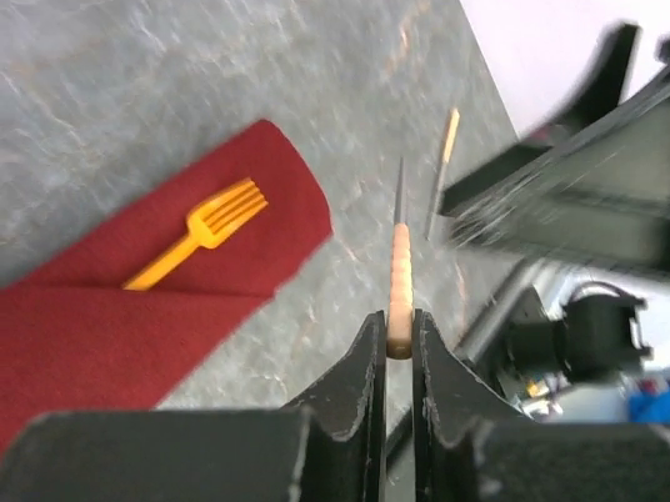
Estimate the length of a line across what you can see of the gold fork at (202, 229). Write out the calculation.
Real span ~ 9.4 cm
Opposite edges: (132, 289), (255, 185)
Span in pixels = sqrt((255 - 132)**2 + (289 - 185)**2) = 161 px
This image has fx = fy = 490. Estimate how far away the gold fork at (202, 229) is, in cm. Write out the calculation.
Distance = focal length * real span / span in pixels = 490 * 9.4 / 161 = 28.6 cm
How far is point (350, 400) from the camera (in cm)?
8.5
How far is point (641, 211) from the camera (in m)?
0.16
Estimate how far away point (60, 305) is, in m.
0.22
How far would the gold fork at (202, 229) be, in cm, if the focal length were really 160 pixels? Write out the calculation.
Distance = focal length * real span / span in pixels = 160 * 9.4 / 161 = 9.3 cm
